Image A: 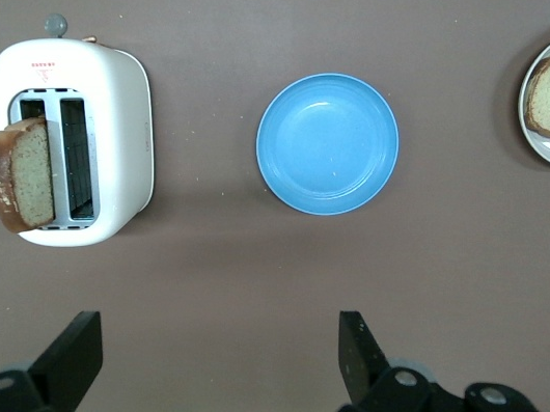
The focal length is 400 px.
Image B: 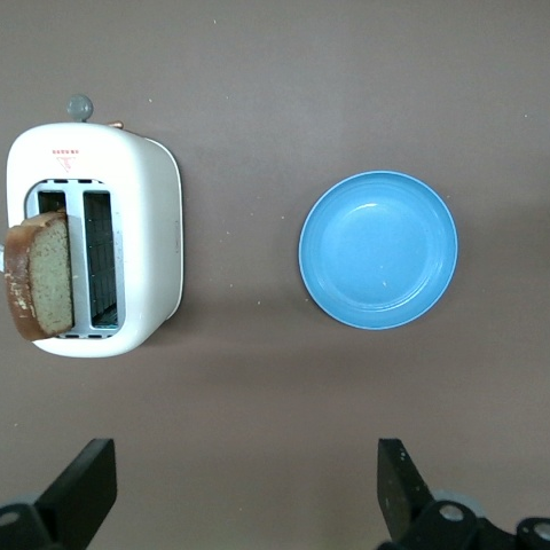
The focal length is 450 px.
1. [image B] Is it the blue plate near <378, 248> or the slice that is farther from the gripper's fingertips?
The blue plate.
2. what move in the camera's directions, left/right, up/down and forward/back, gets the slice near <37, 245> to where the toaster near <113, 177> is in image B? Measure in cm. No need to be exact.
Right: 5cm, up: 6cm, forward: 4cm.
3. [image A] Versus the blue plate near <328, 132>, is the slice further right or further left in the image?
Left.
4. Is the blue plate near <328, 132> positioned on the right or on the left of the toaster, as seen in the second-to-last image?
Right.
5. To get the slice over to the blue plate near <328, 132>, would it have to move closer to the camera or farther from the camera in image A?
Farther.
